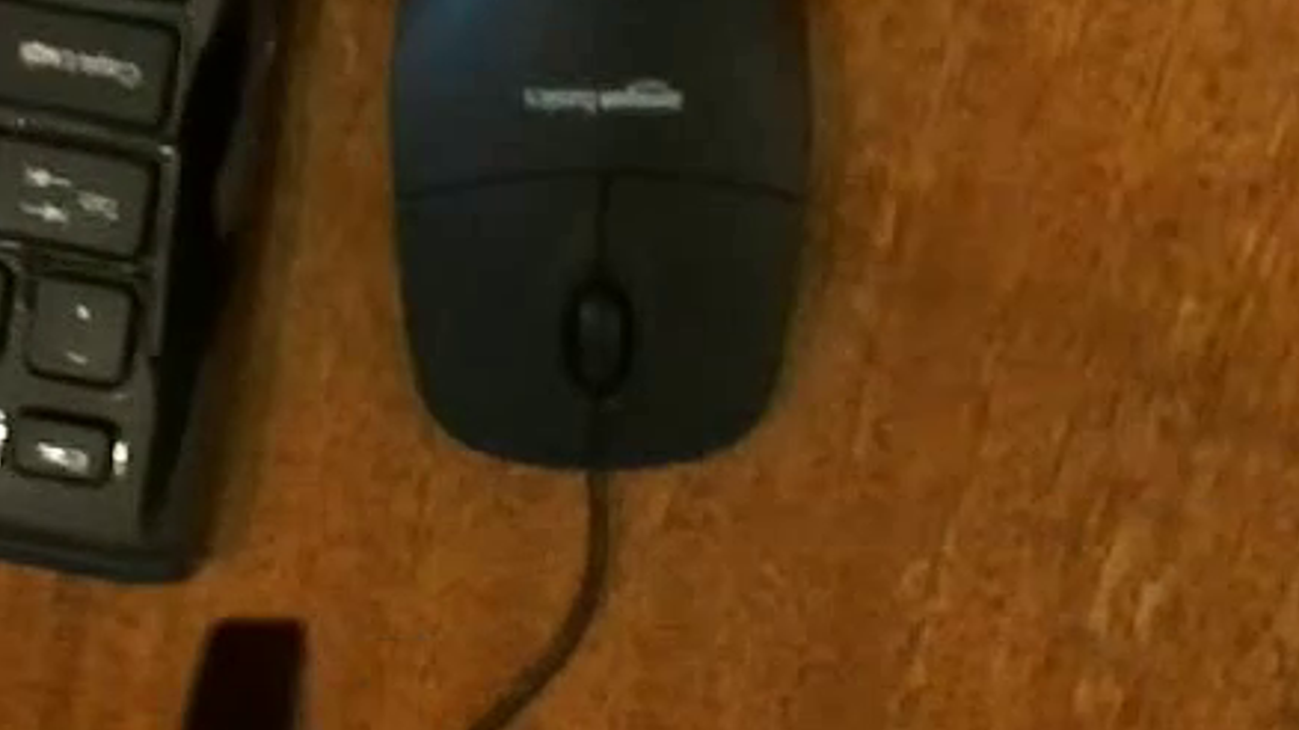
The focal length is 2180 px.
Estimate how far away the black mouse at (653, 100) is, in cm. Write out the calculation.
Actual size: about 5.9 cm
Edges: (392, 100), (811, 100)
Size in the image = 811 - 392 = 419 px
Depth = focal length * actual size / size in the image = 2180 * 5.9 / 419 = 30.7 cm
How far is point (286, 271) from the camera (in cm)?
33.9
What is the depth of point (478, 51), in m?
0.303
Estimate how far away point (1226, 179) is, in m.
0.332
